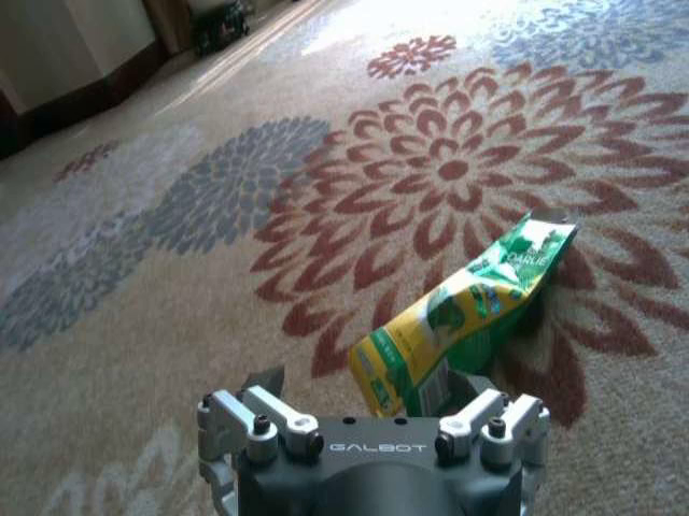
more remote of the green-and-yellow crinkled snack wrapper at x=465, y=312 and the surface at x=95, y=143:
The surface at x=95, y=143
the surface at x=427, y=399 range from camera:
252 millimeters
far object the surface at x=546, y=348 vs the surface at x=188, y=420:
The surface at x=188, y=420
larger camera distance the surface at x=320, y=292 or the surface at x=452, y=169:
The surface at x=452, y=169
